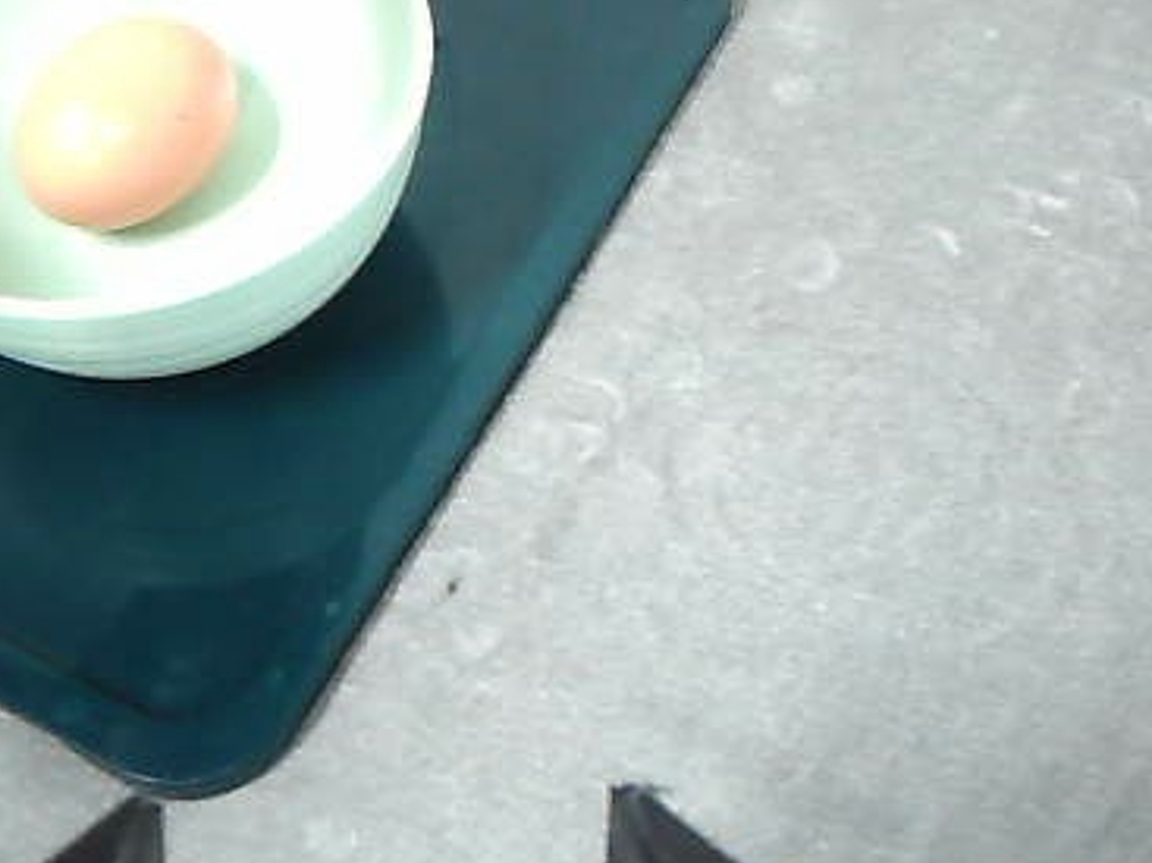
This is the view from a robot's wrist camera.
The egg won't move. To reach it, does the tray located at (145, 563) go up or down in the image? up
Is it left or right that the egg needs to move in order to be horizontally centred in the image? right
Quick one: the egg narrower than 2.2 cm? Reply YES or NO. NO.
